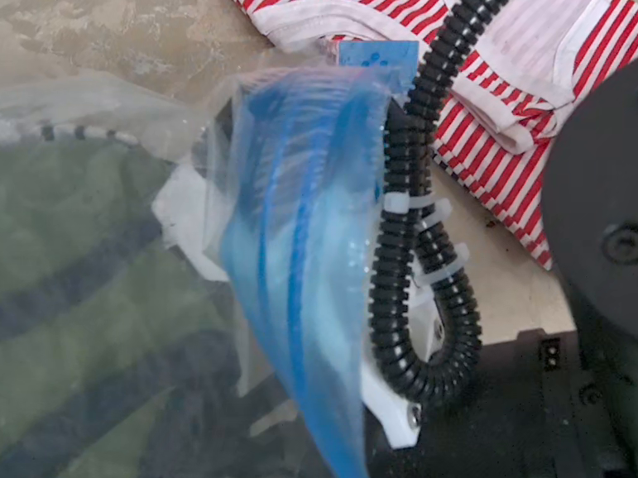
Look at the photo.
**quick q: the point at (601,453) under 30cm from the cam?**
Yep.

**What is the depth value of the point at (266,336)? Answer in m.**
0.099m.

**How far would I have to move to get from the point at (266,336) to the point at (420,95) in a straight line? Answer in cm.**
5.8cm.

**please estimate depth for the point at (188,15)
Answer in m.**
0.342m.

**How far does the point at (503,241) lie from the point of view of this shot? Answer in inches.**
12.5in.

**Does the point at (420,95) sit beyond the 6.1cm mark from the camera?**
Yep.

